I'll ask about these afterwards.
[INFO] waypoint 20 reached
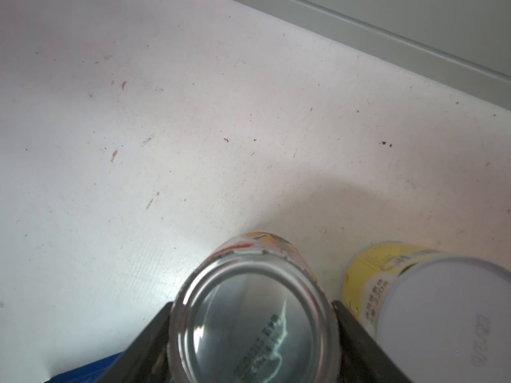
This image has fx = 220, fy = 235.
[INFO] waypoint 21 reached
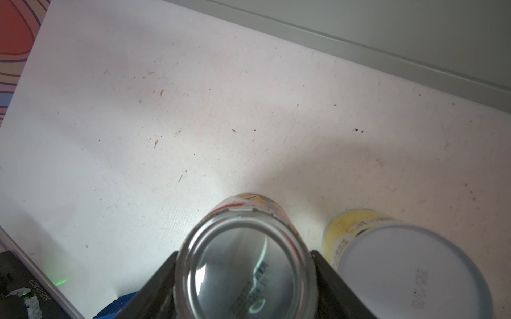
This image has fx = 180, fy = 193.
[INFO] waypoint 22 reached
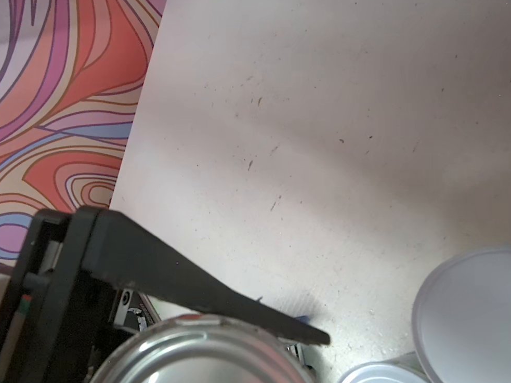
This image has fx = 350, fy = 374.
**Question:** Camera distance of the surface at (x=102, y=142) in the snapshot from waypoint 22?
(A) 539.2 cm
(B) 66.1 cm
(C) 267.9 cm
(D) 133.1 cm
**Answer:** B

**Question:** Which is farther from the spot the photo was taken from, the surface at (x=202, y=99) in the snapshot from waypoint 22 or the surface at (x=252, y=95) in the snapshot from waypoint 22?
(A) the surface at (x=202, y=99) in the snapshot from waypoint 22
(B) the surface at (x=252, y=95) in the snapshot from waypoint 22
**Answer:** A

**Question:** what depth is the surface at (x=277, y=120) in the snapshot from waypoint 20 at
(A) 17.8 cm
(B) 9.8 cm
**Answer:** A

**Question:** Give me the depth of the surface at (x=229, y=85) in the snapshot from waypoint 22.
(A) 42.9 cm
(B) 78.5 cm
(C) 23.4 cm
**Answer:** A

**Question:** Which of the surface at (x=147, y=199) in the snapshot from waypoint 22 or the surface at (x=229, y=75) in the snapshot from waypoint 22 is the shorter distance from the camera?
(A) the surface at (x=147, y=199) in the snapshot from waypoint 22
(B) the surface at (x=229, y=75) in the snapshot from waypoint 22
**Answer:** B

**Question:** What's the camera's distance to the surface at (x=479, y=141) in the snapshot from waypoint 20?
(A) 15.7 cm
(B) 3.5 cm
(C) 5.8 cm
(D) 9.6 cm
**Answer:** A

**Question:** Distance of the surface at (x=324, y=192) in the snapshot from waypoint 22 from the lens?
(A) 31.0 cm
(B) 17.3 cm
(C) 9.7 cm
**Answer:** A

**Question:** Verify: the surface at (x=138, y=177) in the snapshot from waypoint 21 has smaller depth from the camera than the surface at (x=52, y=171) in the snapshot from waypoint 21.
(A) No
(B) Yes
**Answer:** B

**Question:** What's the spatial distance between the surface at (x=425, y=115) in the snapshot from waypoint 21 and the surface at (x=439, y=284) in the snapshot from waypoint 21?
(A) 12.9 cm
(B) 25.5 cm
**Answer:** A

